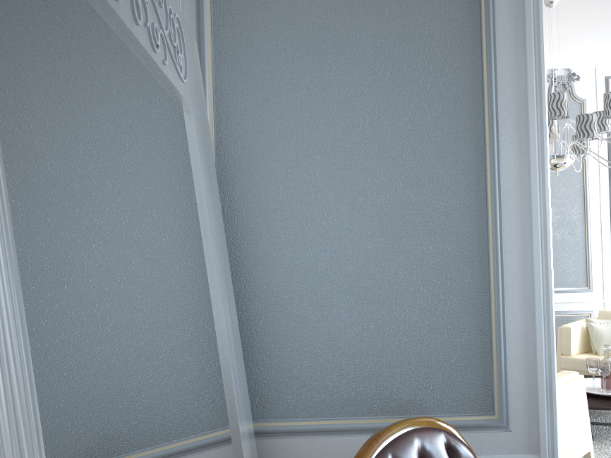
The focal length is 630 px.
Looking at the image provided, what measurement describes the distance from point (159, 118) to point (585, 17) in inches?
165

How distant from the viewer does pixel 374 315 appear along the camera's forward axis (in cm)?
172

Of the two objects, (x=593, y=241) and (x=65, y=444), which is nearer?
(x=65, y=444)

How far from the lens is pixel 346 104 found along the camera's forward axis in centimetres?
172

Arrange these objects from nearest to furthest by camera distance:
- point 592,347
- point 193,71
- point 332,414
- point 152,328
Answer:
point 152,328, point 193,71, point 332,414, point 592,347

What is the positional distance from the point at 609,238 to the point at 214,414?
5.08 metres

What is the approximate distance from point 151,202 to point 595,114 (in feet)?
10.8

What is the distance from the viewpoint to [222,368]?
4.43 feet

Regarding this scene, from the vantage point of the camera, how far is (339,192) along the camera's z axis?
1.72 m

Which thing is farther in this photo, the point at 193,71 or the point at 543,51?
the point at 543,51

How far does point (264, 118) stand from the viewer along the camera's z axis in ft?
5.64

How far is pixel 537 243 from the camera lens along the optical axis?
5.63 ft

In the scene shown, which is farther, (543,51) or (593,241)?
(593,241)

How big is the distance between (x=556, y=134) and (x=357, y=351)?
2631 millimetres

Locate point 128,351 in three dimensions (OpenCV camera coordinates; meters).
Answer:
(-0.19, 0.13, 0.67)

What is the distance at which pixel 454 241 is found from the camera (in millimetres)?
1723

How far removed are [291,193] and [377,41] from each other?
48 centimetres

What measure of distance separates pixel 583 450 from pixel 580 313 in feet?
8.19

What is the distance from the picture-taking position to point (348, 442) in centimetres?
171

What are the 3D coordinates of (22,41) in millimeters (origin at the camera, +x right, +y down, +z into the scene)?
(-229, -152, 503)

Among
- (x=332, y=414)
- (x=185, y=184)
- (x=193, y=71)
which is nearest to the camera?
(x=185, y=184)

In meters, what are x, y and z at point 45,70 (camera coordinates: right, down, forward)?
(-0.23, -0.14, 0.55)

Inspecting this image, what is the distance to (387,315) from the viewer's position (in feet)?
5.63
